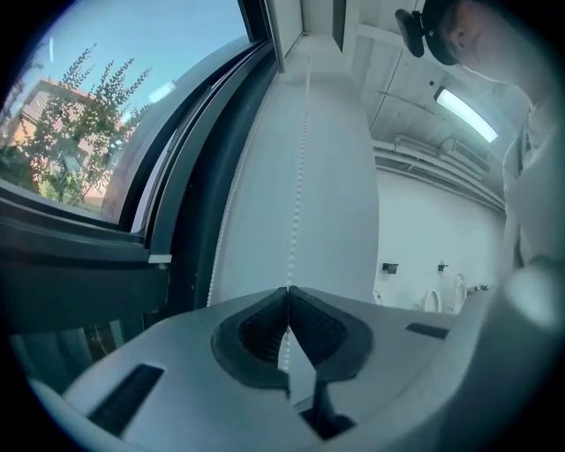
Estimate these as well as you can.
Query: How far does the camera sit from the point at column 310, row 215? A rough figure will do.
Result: Close to 17 centimeters.
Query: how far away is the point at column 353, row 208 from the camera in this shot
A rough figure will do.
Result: Close to 16 centimeters.
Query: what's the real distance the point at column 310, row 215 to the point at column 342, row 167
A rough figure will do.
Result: I get 9 centimeters.
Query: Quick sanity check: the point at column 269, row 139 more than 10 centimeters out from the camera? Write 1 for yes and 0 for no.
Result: 1
